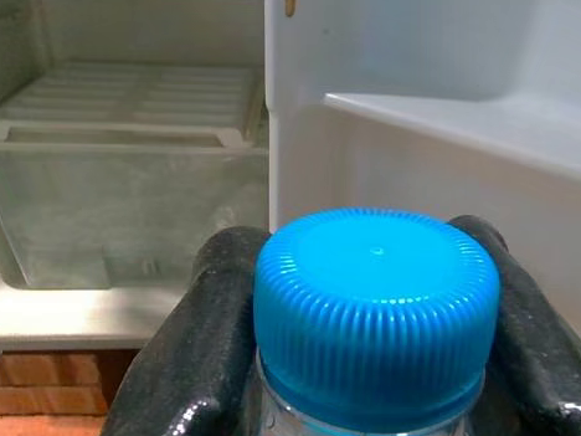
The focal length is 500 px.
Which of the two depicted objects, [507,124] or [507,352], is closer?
[507,352]

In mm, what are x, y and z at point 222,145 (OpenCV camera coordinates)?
(-81, -86, 605)

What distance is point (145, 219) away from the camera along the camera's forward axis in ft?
2.195

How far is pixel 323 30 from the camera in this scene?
328 millimetres

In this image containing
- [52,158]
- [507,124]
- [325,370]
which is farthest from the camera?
[52,158]

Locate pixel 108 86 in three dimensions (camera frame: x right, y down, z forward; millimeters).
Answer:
(-253, -183, 703)

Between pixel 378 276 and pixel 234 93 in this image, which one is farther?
pixel 234 93

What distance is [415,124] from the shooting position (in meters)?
0.299

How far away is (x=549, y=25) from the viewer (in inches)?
11.26

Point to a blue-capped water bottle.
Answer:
(375, 334)

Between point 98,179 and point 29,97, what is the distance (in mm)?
155

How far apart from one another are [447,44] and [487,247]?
0.281 meters

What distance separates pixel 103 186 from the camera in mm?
639

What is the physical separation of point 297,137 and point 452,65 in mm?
116

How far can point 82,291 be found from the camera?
2.380 ft

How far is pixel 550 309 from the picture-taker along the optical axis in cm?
6.7

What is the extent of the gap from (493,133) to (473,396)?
0.247 metres

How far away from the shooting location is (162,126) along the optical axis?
0.598m
